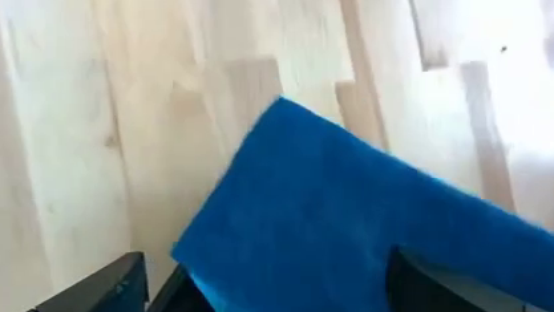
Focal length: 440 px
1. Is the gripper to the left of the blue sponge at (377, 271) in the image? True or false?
True.
